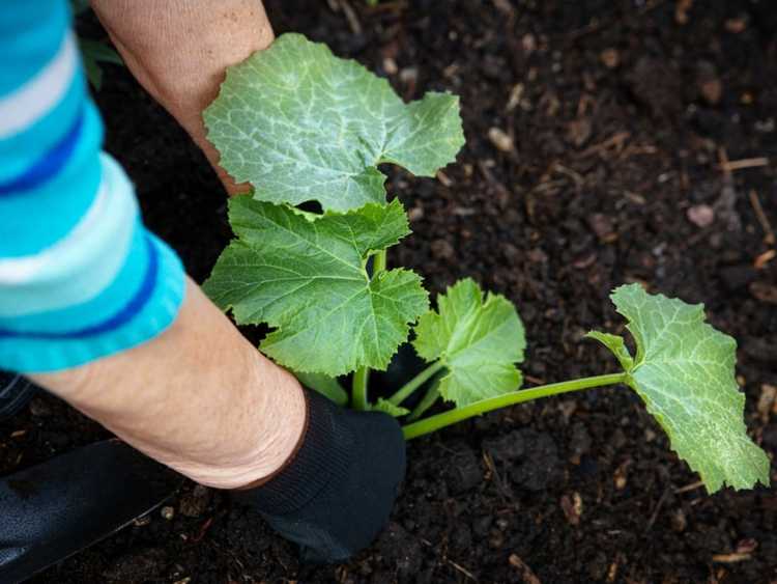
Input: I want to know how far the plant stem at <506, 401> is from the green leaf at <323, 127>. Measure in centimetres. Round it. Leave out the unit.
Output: 20
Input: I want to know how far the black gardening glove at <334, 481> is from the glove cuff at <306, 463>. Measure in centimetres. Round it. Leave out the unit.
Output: 3
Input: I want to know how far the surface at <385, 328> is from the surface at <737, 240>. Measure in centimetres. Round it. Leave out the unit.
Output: 42
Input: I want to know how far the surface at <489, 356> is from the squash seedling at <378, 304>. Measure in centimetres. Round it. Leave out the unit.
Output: 12
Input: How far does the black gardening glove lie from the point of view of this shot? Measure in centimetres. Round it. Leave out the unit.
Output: 75
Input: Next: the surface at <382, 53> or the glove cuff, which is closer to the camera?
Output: glove cuff
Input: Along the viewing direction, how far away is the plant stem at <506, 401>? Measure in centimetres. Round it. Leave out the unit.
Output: 76
